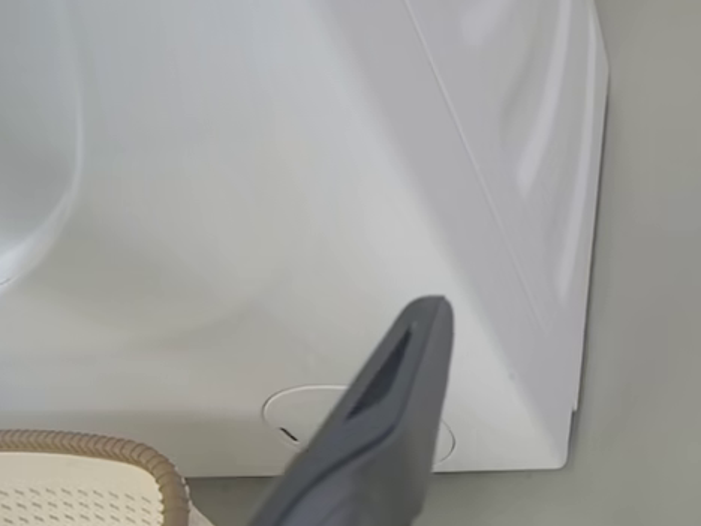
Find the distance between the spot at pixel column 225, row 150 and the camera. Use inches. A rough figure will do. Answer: Looks like 11 in.
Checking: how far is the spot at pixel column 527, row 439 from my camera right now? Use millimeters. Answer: Depth: 394 mm.
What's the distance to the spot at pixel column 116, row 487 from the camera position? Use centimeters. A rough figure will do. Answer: Roughly 47 cm from the viewpoint.
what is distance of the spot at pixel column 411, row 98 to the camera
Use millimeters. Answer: The camera is 267 mm from the spot at pixel column 411, row 98.
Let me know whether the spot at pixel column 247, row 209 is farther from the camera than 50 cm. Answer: no
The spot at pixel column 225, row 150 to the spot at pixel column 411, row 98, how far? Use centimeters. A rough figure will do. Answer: Best guess: 7 cm.
